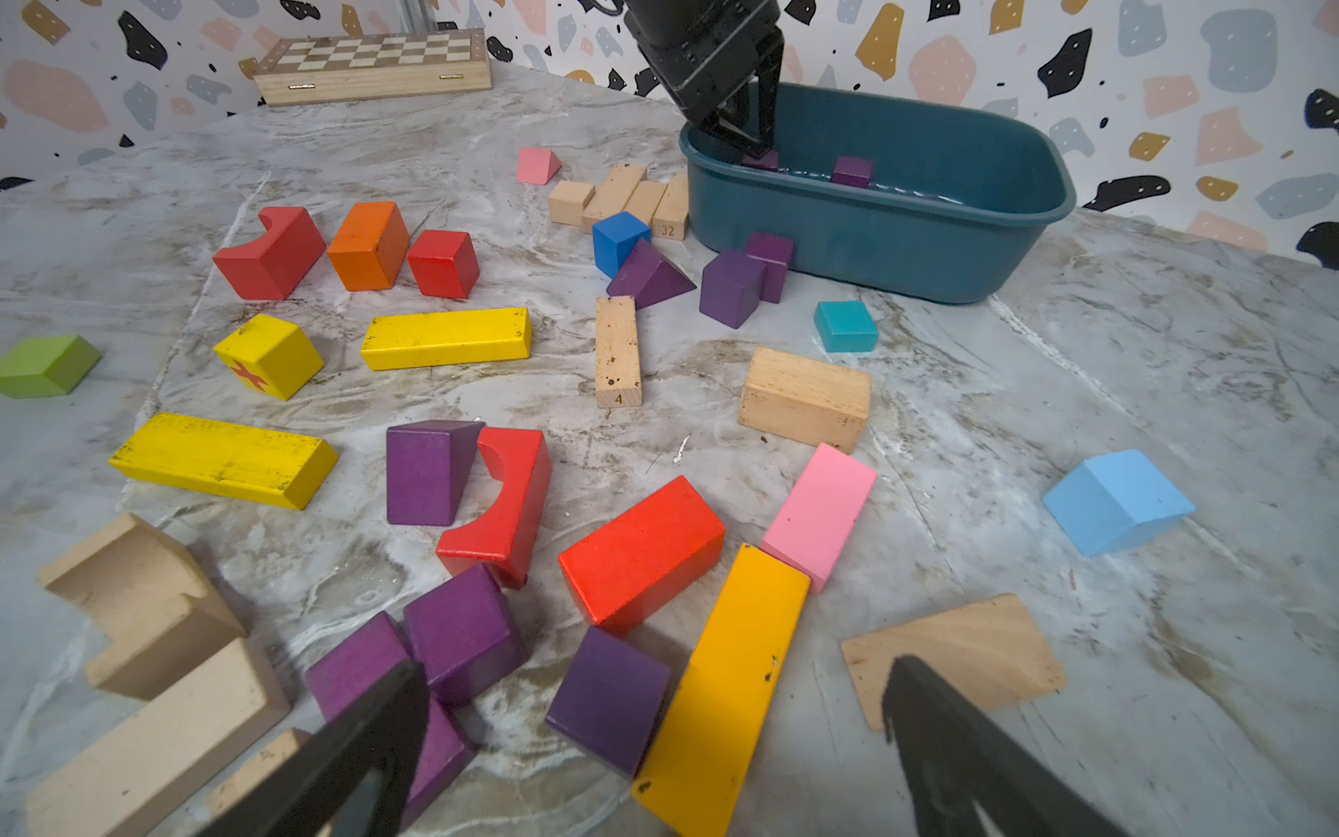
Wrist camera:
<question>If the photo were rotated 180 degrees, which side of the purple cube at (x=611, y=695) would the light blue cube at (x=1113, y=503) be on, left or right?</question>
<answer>Left</answer>
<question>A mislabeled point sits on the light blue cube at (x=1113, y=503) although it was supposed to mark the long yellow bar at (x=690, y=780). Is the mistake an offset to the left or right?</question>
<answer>Right</answer>
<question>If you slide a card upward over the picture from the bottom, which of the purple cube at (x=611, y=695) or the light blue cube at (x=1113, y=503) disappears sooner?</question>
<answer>The purple cube</answer>
